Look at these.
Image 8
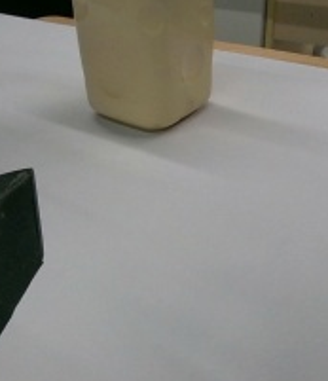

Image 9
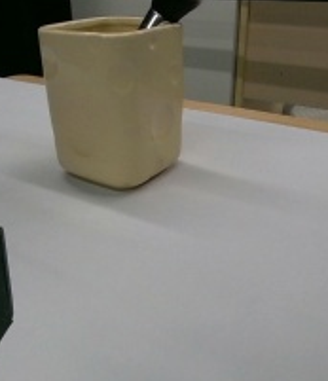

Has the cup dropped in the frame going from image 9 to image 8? No
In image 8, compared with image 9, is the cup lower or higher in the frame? Higher
